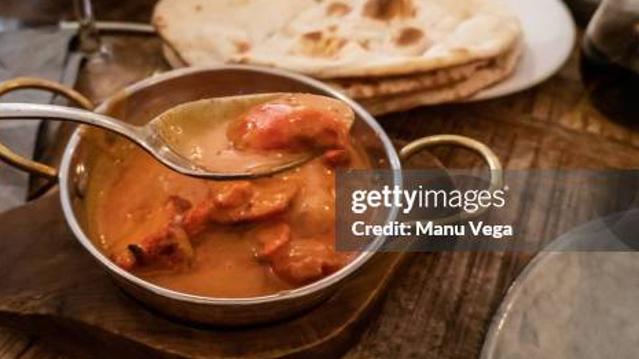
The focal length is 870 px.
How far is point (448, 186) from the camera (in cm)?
40.1
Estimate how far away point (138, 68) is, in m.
0.528
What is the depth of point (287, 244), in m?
0.352
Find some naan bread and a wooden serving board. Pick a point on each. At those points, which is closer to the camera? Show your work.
Naan bread: pixel (335, 22), depth ≈ 51.9 cm
Wooden serving board: pixel (132, 333), depth ≈ 35.0 cm
Compare the depths: 35.0 < 51.9
Closer: wooden serving board
